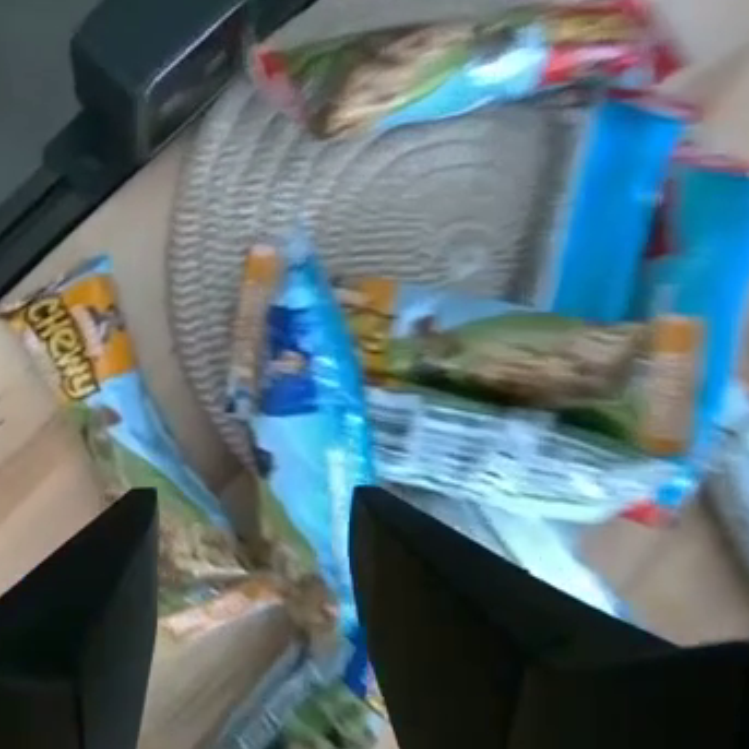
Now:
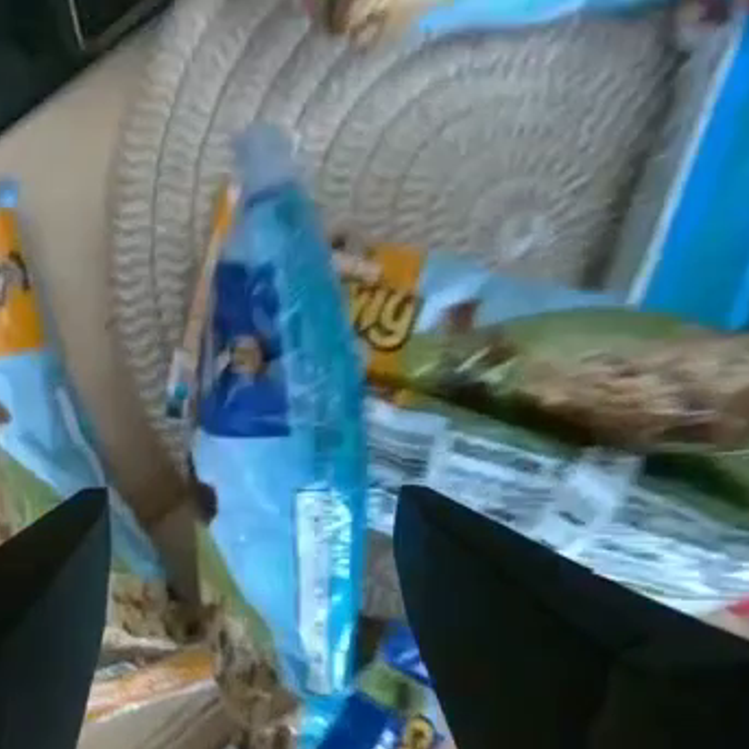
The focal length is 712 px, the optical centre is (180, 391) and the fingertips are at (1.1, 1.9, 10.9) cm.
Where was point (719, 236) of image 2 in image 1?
[599, 255]
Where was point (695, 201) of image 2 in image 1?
[580, 233]
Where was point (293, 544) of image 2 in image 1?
[327, 487]
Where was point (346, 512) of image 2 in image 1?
[360, 460]
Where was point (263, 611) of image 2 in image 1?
[309, 536]
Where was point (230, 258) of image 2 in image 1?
[275, 305]
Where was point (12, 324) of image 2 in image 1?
[114, 354]
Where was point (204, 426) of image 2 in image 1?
[262, 411]
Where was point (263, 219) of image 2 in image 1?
[293, 278]
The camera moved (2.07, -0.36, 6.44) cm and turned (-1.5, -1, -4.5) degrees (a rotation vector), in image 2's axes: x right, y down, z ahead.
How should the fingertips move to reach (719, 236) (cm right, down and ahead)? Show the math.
Match in image 1: (599, 255)
Lens distortion: small
With the camera's turn undone = (599, 255) rotated by (1.5, 1, 4.5) degrees = (628, 268)
Disparity in x = 628 - 719 = -91 px
Pixels from centre = 628 - 180 = 448 px
Depth = (focal length * move right - pixels from centre * move ahead) / disparity = (712 * 2.07 - 448 * 6.44) / (-91) = (1473.84 - 2885.12) / (-91) = -1411.28 / (-91) = 15.5 cm
Right of the camera: about 11.9 cm
Down from the camera: about -3.4 cm
From the fingertips = (right, down, depth) - fingertips = (11.9, -3.4, 15.5) - (1.1, 1.9, 10.9) = (10.8, -5.3, 4.6) cm
Between the fingers? no
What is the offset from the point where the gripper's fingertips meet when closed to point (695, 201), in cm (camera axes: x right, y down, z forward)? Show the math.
Match in image 1: (580, 233)
Lens distortion: small
With the camera's turn undone = (580, 233) rotated by (1.5, 1, 4.5) degrees = (611, 245)
Disparity in x = 611 - 695 = -84 px
Pixels from centre = 611 - 180 = 431 px
Depth = (focal length * move right - pixels from centre * move ahead) / disparity = (712 * 2.07 - 431 * 6.44) / (-84) = (1473.84 - 2775.64) / (-84) = -1301.8 / (-84) = 15.5 cm
Right of the camera = (x - centre x) * depth / focal length = (695 - 180) * 15.5 / 712 = 11.2 cm
Down from the camera = (y - centre y) * depth / focal length = (201 - 391) * 15.5 / 712 = -4.1 cm
From the fingertips = (right, down, depth) - fingertips = (11.2, -4.1, 15.5) - (1.1, 1.9, 10.9) = (10.1, -6.0, 4.6) cm
Between the fingers? no
